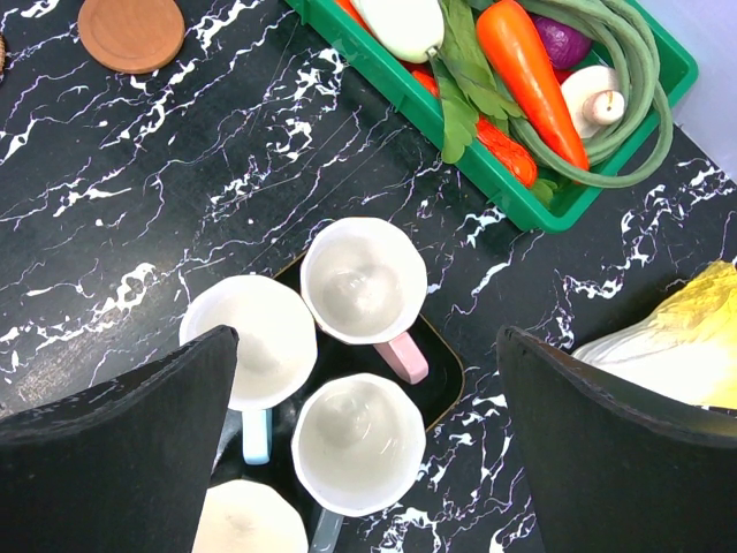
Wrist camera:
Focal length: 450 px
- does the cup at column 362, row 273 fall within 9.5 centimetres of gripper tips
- No.
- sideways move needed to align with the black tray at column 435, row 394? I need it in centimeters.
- Right 5.8 centimetres.
